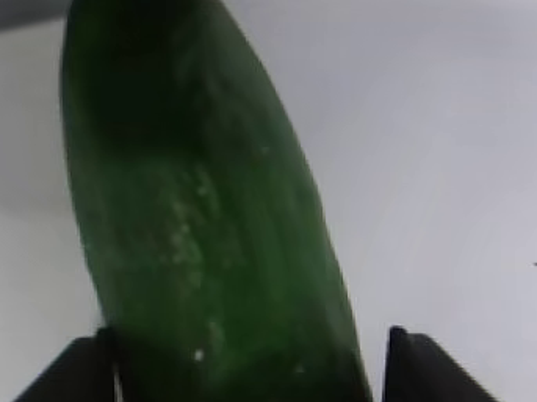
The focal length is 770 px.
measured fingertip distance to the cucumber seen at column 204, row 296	2.3 centimetres
